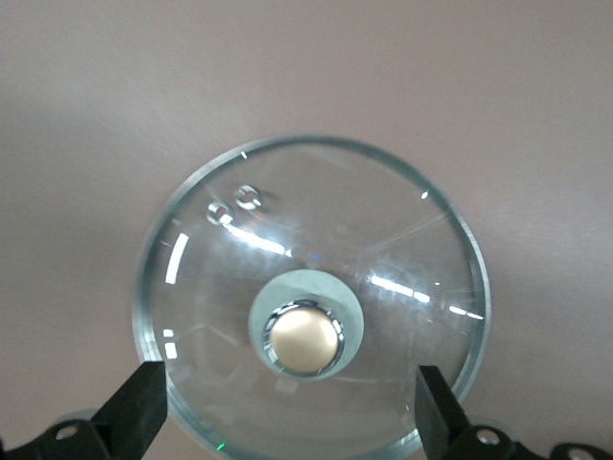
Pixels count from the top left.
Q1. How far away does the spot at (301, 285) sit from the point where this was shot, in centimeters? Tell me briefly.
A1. From the viewpoint of this photo, the spot at (301, 285) is 24.3 centimeters away.

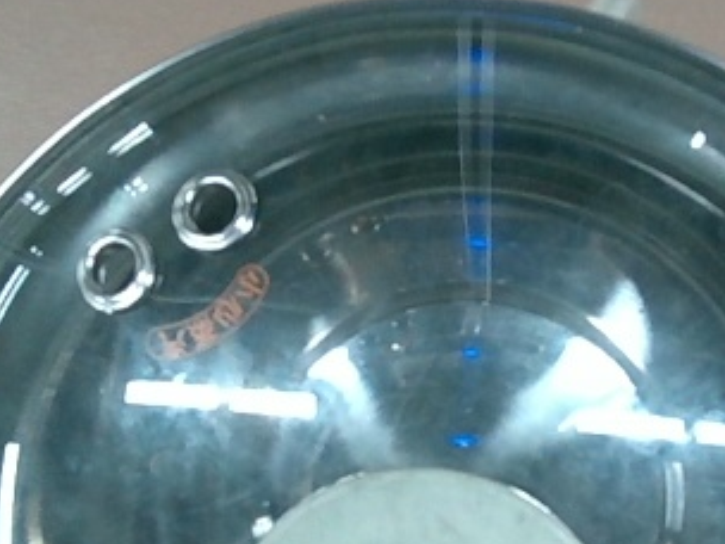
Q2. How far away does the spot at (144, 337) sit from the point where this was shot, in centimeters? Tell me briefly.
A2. From the viewpoint of this photo, the spot at (144, 337) is 20.2 centimeters away.

